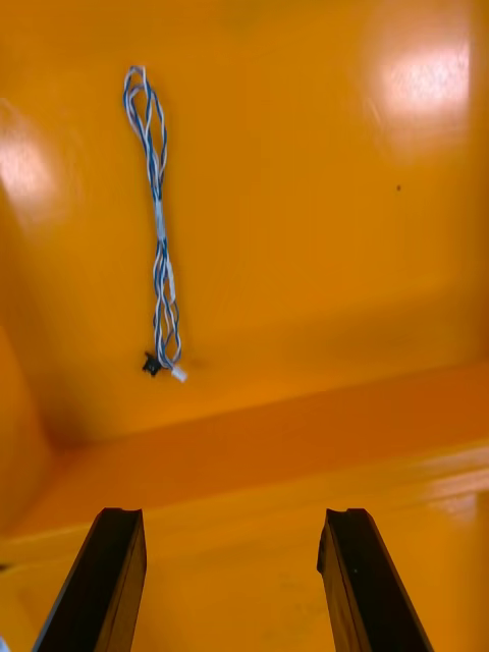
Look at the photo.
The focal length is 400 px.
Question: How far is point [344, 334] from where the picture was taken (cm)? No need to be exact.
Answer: 23 cm

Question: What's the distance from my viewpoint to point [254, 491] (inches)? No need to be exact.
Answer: 7 in

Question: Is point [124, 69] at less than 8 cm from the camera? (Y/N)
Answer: N

